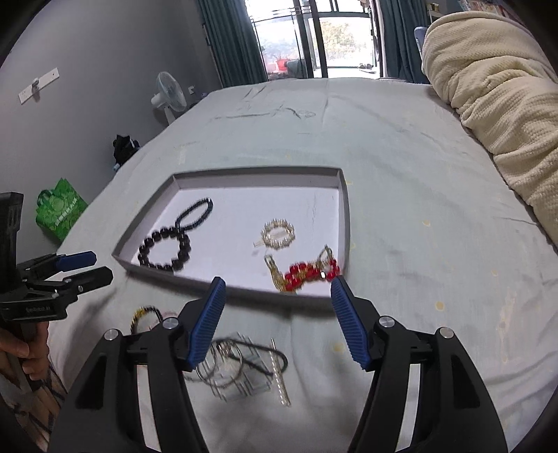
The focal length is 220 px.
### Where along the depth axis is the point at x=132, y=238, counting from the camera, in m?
It's roughly 0.269 m from the lens.

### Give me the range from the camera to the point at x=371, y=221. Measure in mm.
The depth is 248 mm.

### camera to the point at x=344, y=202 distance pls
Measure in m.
The depth is 0.245 m.

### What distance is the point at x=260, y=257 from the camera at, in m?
Around 0.243 m.

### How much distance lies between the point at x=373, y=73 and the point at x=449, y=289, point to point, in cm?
approx 344.3 cm

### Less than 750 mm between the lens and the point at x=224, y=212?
Yes

